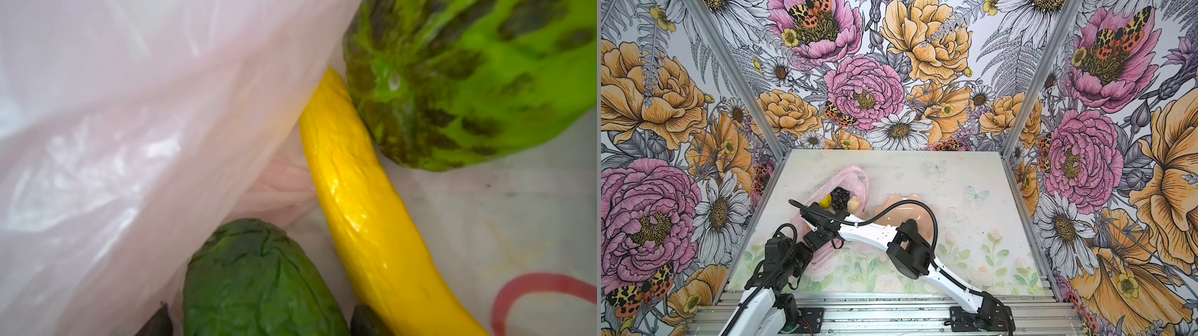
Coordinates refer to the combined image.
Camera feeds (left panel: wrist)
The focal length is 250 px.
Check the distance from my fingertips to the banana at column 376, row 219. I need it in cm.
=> 6 centimeters
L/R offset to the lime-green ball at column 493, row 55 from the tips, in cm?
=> 5 centimeters right
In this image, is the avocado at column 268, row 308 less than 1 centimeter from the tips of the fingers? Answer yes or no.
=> no
